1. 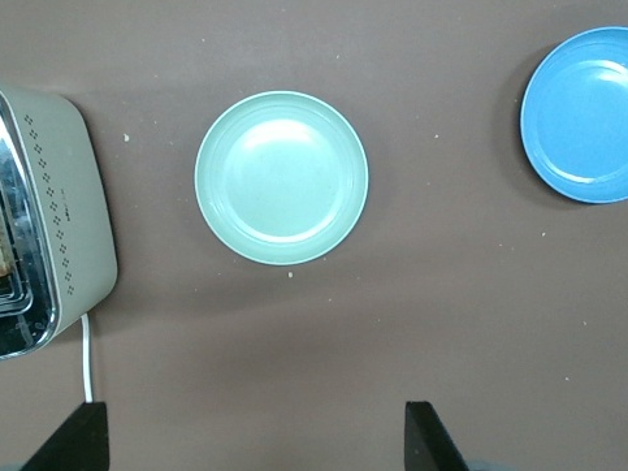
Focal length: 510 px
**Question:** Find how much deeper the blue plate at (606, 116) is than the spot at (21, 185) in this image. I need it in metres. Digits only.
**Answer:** 0.192

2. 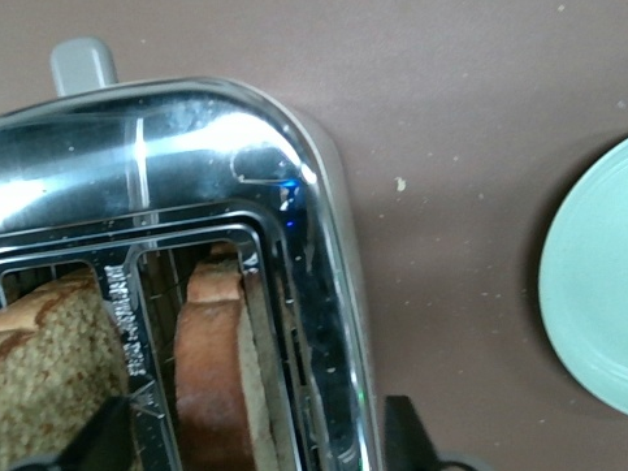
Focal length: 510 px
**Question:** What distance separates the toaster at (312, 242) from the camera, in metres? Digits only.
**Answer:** 0.165

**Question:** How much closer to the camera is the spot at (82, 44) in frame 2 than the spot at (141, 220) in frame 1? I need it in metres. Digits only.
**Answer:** 0.391

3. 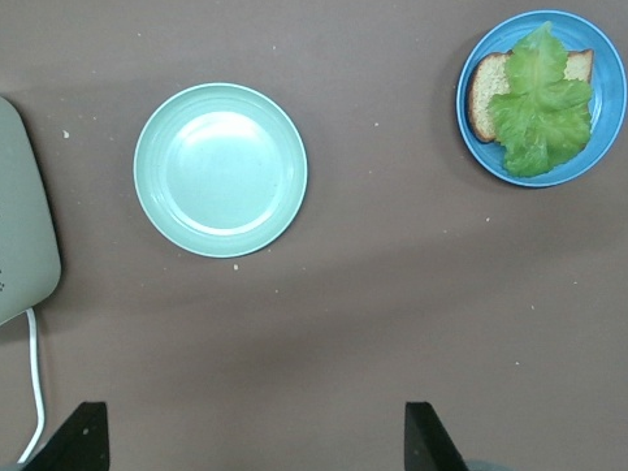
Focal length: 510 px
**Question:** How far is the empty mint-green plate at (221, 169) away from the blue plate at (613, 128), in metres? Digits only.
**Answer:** 0.463

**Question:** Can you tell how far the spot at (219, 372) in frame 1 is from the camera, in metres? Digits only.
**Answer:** 0.638

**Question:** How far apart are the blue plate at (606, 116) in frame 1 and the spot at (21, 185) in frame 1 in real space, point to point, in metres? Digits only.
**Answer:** 0.630

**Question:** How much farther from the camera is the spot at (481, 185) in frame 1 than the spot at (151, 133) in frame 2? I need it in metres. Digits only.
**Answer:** 0.457

